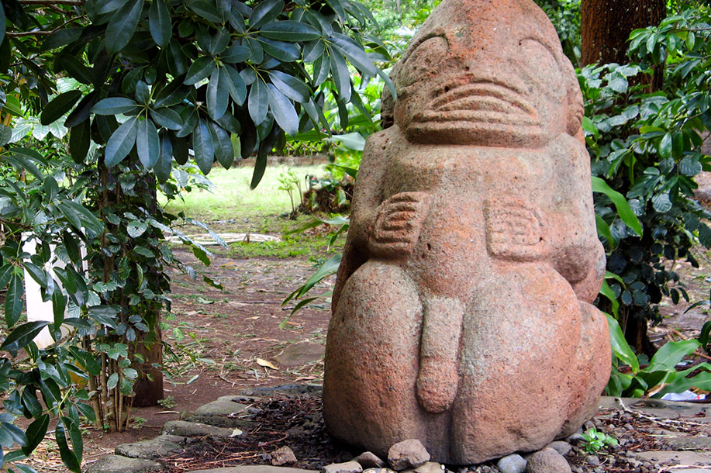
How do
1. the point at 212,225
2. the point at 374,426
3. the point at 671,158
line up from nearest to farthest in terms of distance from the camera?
the point at 374,426, the point at 671,158, the point at 212,225

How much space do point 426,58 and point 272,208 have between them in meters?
9.30

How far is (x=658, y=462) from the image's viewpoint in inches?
107

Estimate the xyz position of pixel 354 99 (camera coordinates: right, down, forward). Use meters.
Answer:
(0.00, -0.46, 2.41)

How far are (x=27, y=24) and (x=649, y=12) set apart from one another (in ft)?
12.8

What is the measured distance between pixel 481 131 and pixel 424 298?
0.68 m

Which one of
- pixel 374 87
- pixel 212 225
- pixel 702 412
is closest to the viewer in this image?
pixel 702 412

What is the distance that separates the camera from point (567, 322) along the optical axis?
2.67m

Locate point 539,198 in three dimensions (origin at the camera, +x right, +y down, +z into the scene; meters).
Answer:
(0.71, -0.15, 2.78)

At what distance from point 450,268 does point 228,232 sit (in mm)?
7831

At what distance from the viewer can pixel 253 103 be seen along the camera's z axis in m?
1.92

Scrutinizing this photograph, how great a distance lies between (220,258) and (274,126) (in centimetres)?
633

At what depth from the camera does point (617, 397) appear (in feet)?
11.7

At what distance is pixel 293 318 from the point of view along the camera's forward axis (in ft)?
20.5

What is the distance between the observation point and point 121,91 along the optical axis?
2023 mm

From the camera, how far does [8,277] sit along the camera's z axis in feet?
5.74

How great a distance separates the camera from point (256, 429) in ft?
10.5

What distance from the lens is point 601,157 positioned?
441 cm

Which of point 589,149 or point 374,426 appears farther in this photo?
point 589,149

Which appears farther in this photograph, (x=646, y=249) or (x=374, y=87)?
(x=374, y=87)

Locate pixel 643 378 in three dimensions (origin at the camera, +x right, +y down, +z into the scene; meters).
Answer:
(1.53, 0.75, 3.82)

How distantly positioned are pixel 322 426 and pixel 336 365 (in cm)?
59
